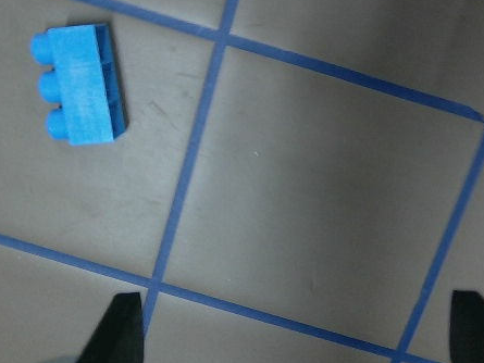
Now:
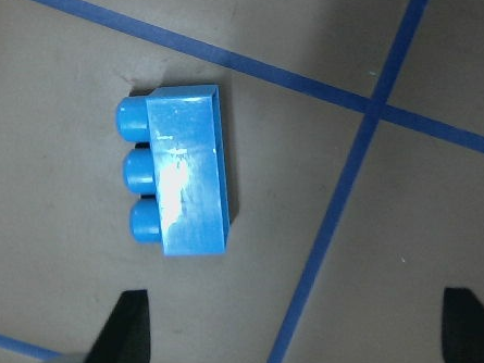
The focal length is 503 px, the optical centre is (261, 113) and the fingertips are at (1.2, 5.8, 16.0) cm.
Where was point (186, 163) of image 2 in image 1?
[79, 77]
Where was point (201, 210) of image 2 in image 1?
[93, 110]
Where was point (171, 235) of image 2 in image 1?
[73, 130]
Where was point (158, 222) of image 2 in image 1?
[64, 121]
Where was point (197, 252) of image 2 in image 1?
[93, 142]
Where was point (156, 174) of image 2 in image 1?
[59, 86]
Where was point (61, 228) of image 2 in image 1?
[0, 136]
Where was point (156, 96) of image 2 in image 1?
[56, 28]
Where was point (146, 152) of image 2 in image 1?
[54, 72]
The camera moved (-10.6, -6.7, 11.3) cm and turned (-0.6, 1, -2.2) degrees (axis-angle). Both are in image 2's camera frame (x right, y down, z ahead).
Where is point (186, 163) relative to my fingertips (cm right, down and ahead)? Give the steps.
In image 1: (79, 77)
Lens distortion: small
With the camera's turn undone = (79, 77) rotated by (0.6, -1, 2.2) degrees = (70, 64)
Disparity in x = 70 - 186 = -116 px
Pixels from centre = 70 - 261 = -191 px
Depth = (focal length · move right - pixels from centre · move ahead) / disparity = (503 · (-10.6) - (-191) · 11.3) / (-116) = (-5331.8 - (-2158.3)) / (-116) = -3173.5 / (-116) = 27.4 cm
Right of the camera = (x - centre x) · depth / focal length = (186 - 261) · 27.4 / 503 = -4.1 cm
Down from the camera = (y - centre y) · depth / focal length = (163 - 113) · 27.4 / 503 = 2.7 cm
From the fingertips = (right, down, depth) - fingertips = (-4.1, 2.7, 27.4) - (1.2, 5.8, 16.0) = (-5.3, -3.1, 11.4) cm
Between the fingers? no
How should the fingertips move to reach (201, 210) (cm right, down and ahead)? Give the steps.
In image 1: (93, 110)
Lens distortion: small
With the camera's turn undone = (93, 110) rotated by (0.6, -1, 2.2) degrees = (83, 98)
Disparity in x = 83 - 201 = -118 px
Pixels from centre = 83 - 261 = -178 px
Depth = (focal length · move right - pixels from centre · move ahead) / disparity = (503 · (-10.6) - (-178) · 11.3) / (-118) = (-5331.8 - (-2011.4)) / (-118) = -3320.4 / (-118) = 28.1 cm
Right of the camera = (x - centre x) · depth / focal length = (201 - 261) · 28.1 / 503 = -3.4 cm
Down from the camera = (y - centre y) · depth / focal length = (210 - 113) · 28.1 / 503 = 5.4 cm
From the fingertips = (right, down, depth) - fingertips = (-3.4, 5.4, 28.1) - (1.2, 5.8, 16.0) = (-4.6, -0.4, 12.1) cm
Between the fingers? no
